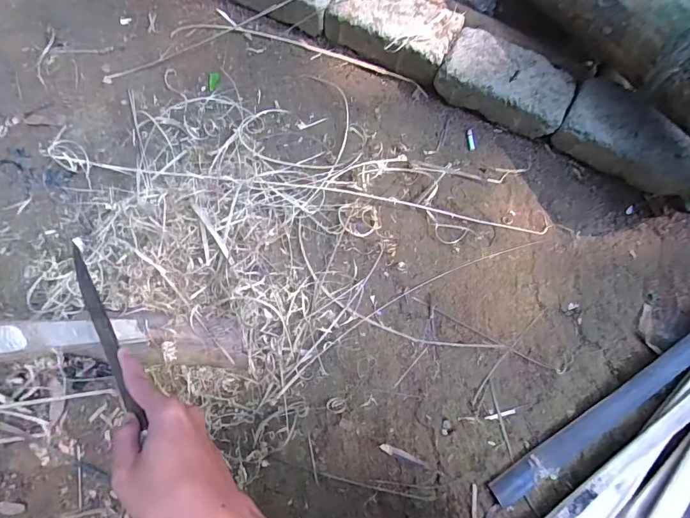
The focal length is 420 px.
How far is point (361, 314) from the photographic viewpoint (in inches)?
23.91

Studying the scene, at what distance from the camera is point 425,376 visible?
592 millimetres

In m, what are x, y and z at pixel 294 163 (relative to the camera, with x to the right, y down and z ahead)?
(-0.080, -0.150, 0.667)

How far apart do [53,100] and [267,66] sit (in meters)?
0.352

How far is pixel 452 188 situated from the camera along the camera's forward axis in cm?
67.4

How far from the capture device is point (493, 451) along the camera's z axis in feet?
1.854

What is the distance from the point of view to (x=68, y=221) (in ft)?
2.043

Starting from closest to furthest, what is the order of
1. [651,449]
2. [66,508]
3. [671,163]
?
[66,508]
[651,449]
[671,163]

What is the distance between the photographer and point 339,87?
2.372 ft

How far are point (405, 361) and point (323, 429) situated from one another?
0.144 meters

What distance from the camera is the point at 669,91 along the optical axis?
54.5 cm

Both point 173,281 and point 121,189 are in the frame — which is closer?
point 173,281

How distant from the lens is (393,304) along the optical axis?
616mm

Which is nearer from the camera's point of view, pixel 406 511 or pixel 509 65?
pixel 406 511

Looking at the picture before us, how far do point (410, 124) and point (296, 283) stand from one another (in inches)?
13.10

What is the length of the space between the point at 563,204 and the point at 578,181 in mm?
51

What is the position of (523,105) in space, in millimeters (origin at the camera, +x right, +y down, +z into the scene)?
(272, -234, 647)

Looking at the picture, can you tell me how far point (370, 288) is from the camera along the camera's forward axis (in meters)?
0.622

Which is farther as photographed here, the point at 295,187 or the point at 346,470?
the point at 295,187

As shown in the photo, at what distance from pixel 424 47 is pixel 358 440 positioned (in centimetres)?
59.5

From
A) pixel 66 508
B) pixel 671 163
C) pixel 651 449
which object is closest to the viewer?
pixel 66 508

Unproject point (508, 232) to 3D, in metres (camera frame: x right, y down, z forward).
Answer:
(0.253, -0.041, 0.655)

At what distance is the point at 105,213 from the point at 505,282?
596mm
